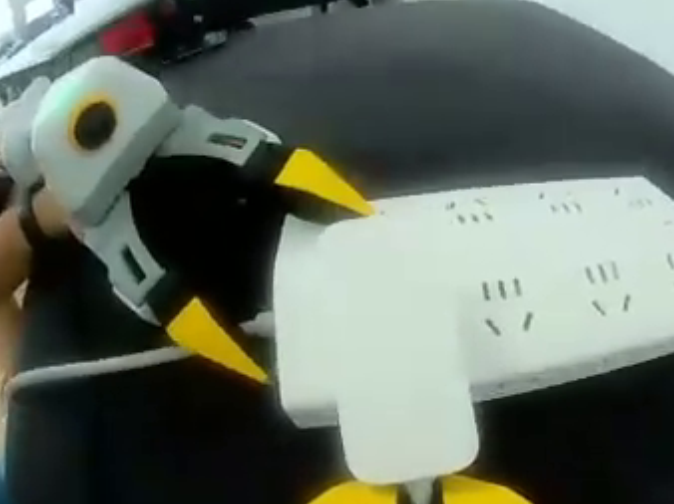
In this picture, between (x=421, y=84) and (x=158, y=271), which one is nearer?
(x=158, y=271)

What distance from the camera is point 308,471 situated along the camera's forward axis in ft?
0.47

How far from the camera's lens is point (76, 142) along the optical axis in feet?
0.53

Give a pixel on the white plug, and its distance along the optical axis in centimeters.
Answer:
[403, 409], 9.4 centimeters

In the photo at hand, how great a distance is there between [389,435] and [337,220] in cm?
10.5

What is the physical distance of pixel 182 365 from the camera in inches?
7.25

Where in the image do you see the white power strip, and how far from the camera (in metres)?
(579, 269), 0.150 metres

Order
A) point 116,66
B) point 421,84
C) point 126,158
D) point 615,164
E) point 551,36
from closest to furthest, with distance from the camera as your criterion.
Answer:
1. point 116,66
2. point 126,158
3. point 615,164
4. point 421,84
5. point 551,36

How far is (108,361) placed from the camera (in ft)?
0.61

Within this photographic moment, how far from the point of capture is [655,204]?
0.538 feet

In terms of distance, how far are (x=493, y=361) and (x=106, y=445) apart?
0.571ft

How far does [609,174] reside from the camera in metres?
0.24

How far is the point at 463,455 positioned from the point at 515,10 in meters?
0.66

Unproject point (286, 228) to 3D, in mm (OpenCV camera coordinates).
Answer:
(-23, -11, 189)

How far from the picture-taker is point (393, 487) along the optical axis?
89 millimetres

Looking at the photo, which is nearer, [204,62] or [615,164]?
[615,164]

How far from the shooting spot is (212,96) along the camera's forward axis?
39.0 cm

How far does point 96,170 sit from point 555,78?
382 millimetres

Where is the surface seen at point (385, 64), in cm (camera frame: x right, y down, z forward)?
(4.1, -18.6, 38.7)
